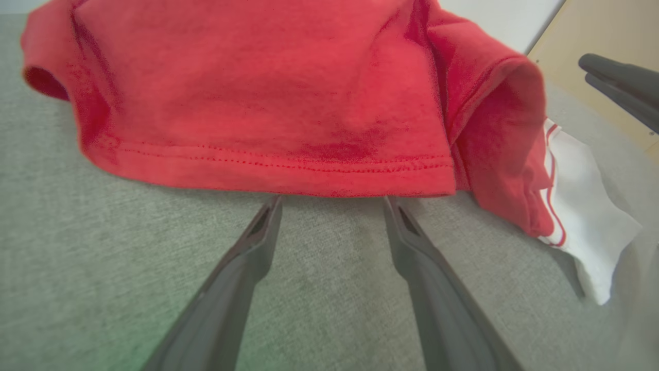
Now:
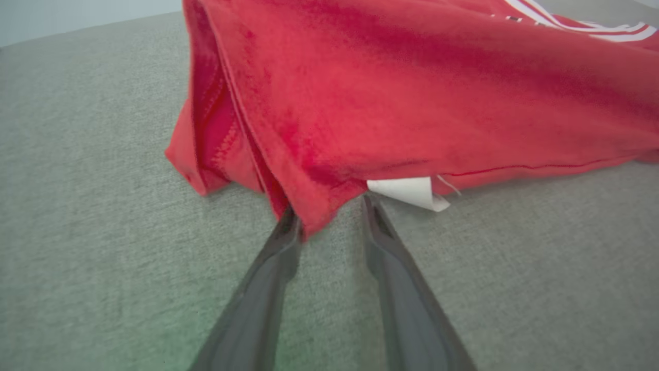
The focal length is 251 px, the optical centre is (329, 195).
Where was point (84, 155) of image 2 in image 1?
out of view
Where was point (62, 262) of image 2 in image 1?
out of view
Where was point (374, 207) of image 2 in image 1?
on the gripper
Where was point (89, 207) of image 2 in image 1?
out of view
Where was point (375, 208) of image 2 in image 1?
on the gripper
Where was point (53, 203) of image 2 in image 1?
out of view
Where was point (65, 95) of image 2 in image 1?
out of view
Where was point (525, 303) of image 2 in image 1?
out of view
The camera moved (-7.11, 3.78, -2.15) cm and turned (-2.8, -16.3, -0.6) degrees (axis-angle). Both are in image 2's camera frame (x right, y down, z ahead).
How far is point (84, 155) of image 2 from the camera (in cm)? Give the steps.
Match in image 1: out of view, so can't triangulate
Depth ≈ 12.5 cm
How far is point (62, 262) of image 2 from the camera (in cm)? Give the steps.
Match in image 1: out of view, so can't triangulate
Depth ≈ 9.7 cm
